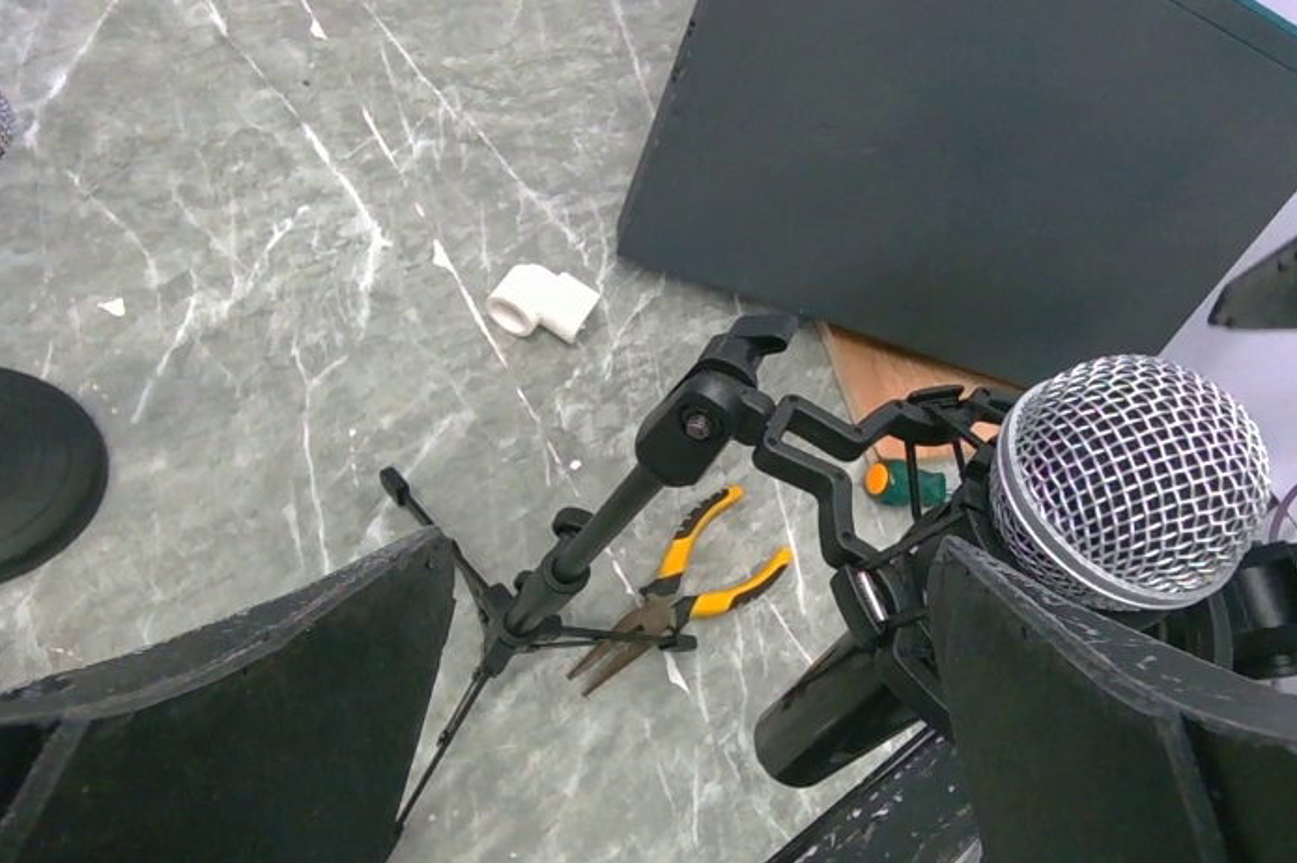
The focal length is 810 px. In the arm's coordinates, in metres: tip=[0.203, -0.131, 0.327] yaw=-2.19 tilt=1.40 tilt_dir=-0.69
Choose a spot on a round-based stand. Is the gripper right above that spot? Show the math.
Round-based stand: at (17, 439)
Spot straight below the gripper: (453, 762)
Offset right in the image ~ -0.221 m
Offset up in the image ~ 0.122 m
Image right, in the arm's axes = (cos(yaw), sin(yaw)) = (cos(-2.19), sin(-2.19)) = (-0.580, -0.814)
Image up, in the arm's axes = (-sin(yaw), cos(yaw)) = (0.814, -0.580)
Move = offset right * image right + offset up * image up = -0.221 * (-0.580, -0.814) + 0.122 * (0.814, -0.580) = (0.227, 0.109) m
Goal = tip + move = (0.203, -0.131) + (0.227, 0.109) = (0.430, -0.022) m
Length of the move = sqrt(0.227**2 + 0.109**2) = 0.252 m
Lined up (within 0.02 m)? 0.252 >= 0.02, so no
